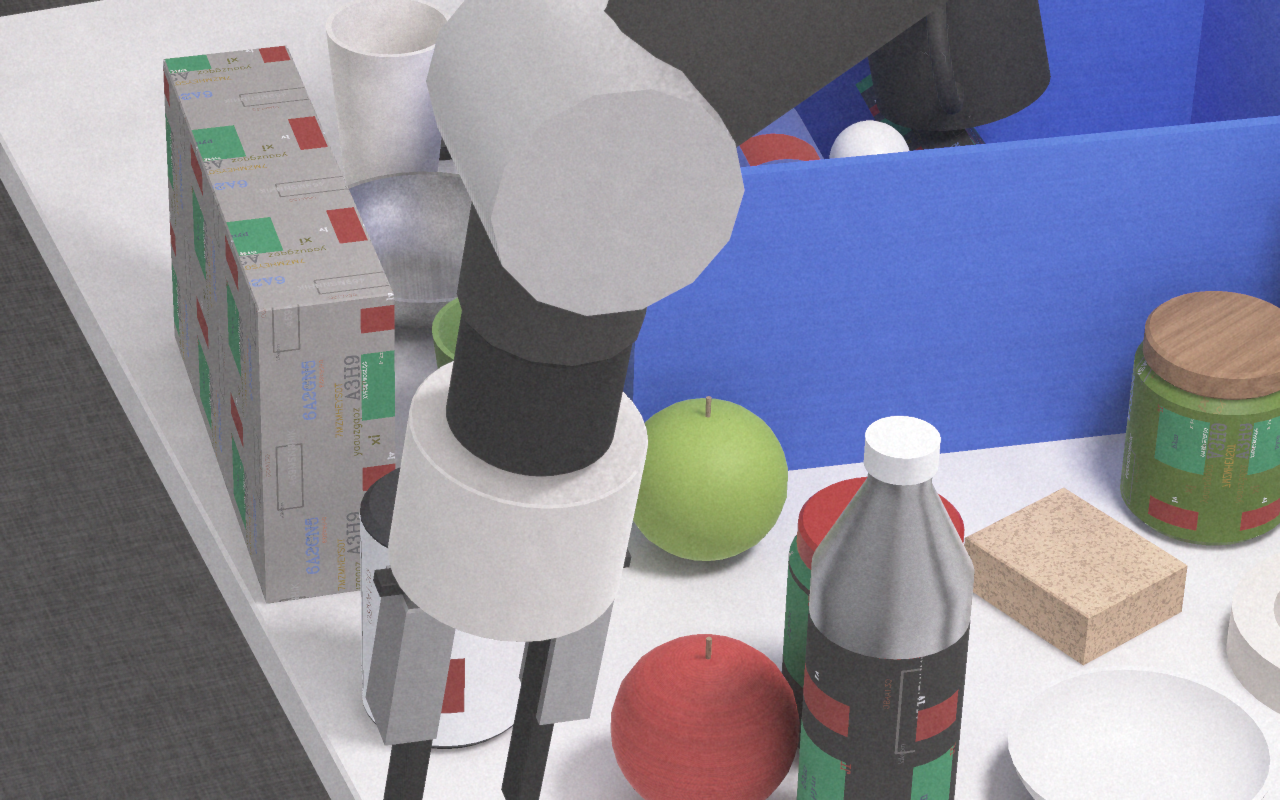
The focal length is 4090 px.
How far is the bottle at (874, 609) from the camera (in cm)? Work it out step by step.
Real size: about 6.5 cm
Edges: (809, 605), (970, 616)
Apparent size = sqrt((970 - 809)^2 + (616 - 605)^2) = 161 px
Depth = focal length * real size / apparent size = 4090 * 6.5 / 161 = 165.1 cm
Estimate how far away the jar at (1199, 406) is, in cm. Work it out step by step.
Real size: about 11.9 cm
Edges: (1199, 292), (1199, 544)
Apparent size = 544 - 292 = 252 px
Depth = focal length * real size / apparent size = 4090 * 11.9 / 252 = 193.1 cm
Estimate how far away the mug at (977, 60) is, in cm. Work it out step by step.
Real size: about 8.8 cm
Edges: (872, 78), (1045, 49)
Apparent size = sqrt((1045 - 872)^2 + (78 - 49)^2) = 175 px
Depth = focal length * real size / apparent size = 4090 * 8.8 / 175 = 205.7 cm
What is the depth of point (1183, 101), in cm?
222.8
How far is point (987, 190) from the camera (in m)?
1.920
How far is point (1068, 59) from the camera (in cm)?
219.5
